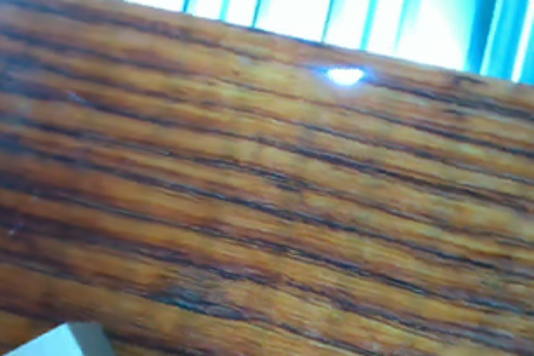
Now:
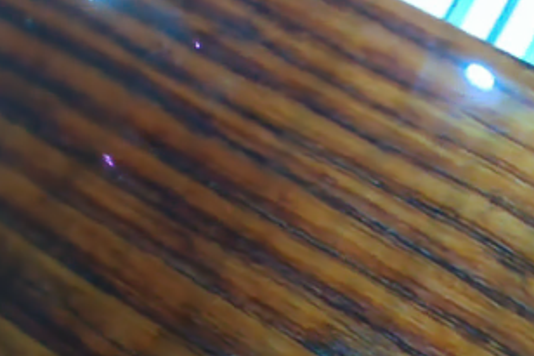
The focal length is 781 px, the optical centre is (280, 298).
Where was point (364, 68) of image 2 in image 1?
[131, 66]
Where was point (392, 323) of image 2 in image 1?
[211, 259]
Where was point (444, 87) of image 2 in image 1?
[196, 64]
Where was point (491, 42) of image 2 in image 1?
[222, 19]
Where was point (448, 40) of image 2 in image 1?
[188, 27]
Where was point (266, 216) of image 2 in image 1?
[87, 204]
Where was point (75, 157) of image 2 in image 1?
out of view
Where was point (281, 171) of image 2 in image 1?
[89, 165]
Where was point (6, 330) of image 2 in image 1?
out of view
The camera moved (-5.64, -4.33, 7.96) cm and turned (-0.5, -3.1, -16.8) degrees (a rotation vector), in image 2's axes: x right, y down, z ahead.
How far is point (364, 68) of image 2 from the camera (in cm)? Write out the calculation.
In image 1: (131, 66)
Lens distortion: small
With the camera's turn undone = (131, 66) rotated by (0.5, 3.1, 16.8) degrees = (247, 33)
Shift in x = 247 - 364 = -117 px
Pixels from centre = 247 - 280 = -33 px
Depth = (focal length * move right - pixels from centre * move ahead) / shift = (781 * (-5.64) - (-33) * 7.96) / (-117) = (-4404.84 - (-262.68)) / (-117) = -4142.16 / (-117) = 35.4 cm
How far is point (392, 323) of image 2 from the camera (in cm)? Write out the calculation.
In image 1: (211, 259)
Lens distortion: small
With the camera's turn undone = (211, 259) rotated by (0.5, 3.1, 16.8) degrees = (268, 240)
Shift in x = 268 - 392 = -124 px
Pixels from centre = 268 - 280 = -12 px
Depth = (focal length * move right - pixels from centre * move ahead) / shift = (781 * (-5.64) - (-12) * 7.96) / (-124) = (-4404.84 - (-95.52)) / (-124) = -4309.32 / (-124) = 34.8 cm
